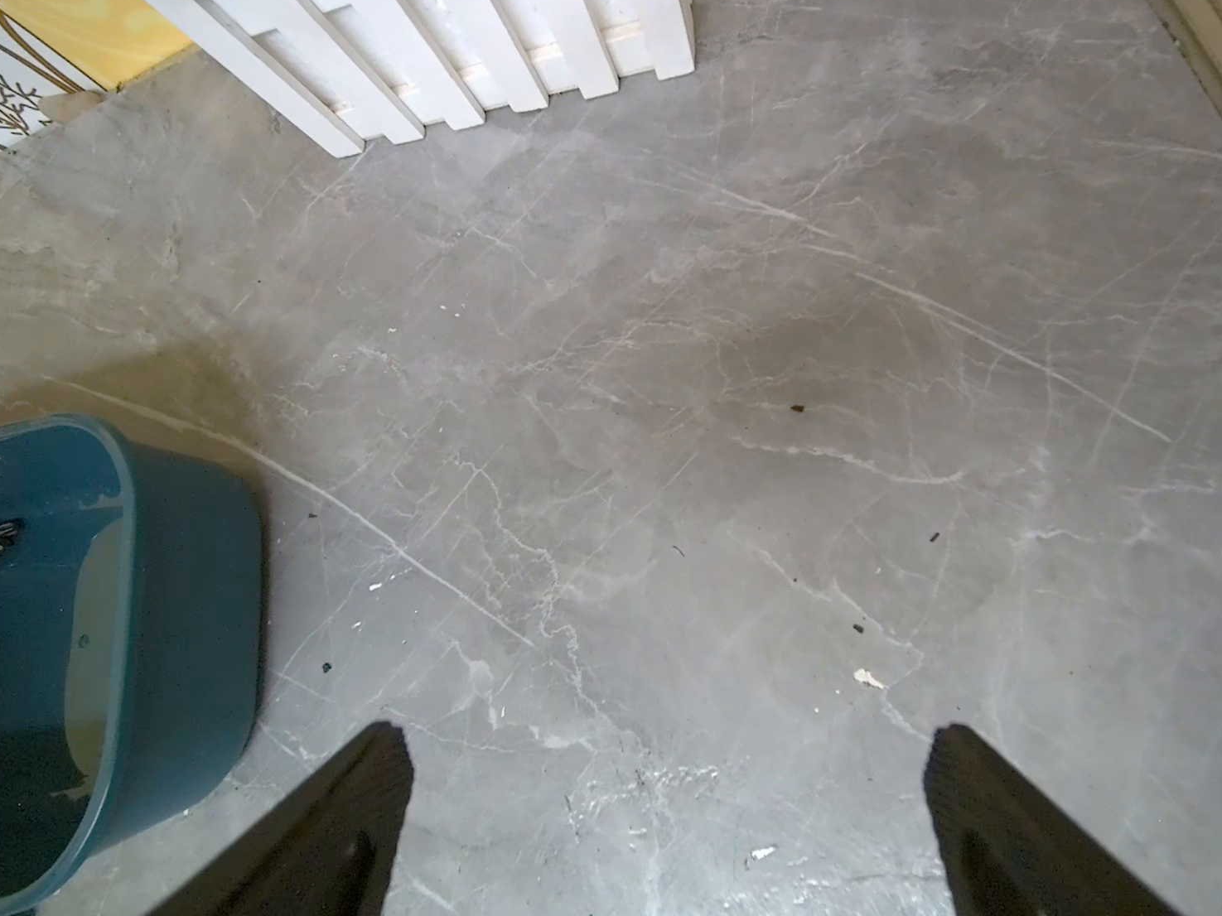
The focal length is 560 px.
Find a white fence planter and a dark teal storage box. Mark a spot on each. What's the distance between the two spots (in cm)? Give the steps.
White fence planter: pixel (394, 33), depth ~ 24.2 cm
Dark teal storage box: pixel (36, 734), depth ~ 27.8 cm
Gap across the image ~ 35.8 cm
Depth gap = 27.8 - 24.2 = 3.6 cm
Distance = sqrt(gap across the image**2 + depth gap**2) = sqrt(35.8**2 + 3.6**2) = 36.0 cm
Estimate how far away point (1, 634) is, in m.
0.30
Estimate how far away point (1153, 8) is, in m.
0.22
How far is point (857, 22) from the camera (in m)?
0.25
